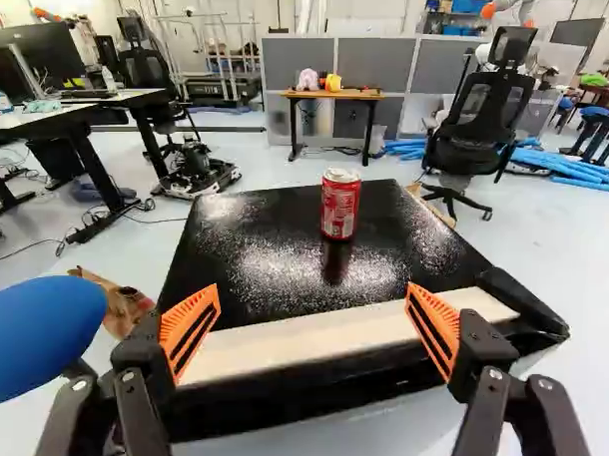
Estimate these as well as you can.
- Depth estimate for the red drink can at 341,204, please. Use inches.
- 13.9 in.
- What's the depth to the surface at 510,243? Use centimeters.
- Depth: 161.8 cm.
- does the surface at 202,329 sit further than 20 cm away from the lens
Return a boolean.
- False
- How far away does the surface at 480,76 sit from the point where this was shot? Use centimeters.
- The camera is 136.2 cm from the surface at 480,76.
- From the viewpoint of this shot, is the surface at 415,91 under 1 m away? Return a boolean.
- False
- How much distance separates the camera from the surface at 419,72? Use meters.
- Estimated at 2.636 m.
